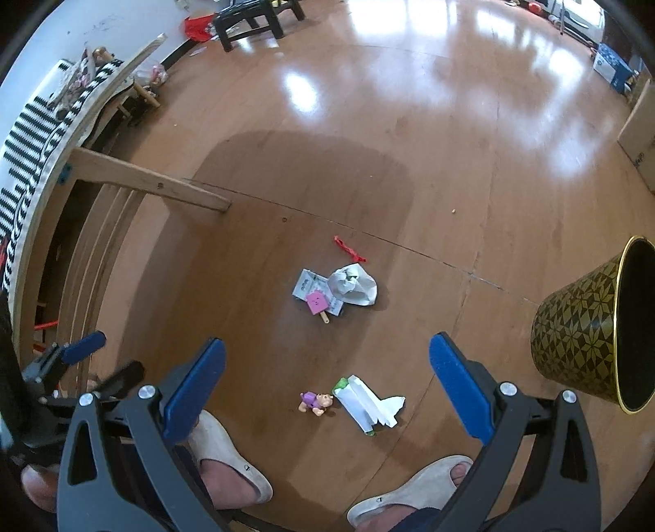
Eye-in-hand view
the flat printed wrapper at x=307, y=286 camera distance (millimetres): 472
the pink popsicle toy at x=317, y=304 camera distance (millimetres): 444
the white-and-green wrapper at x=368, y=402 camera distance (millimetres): 383
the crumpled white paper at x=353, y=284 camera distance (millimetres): 401
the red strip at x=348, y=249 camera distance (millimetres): 481
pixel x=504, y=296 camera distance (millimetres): 389
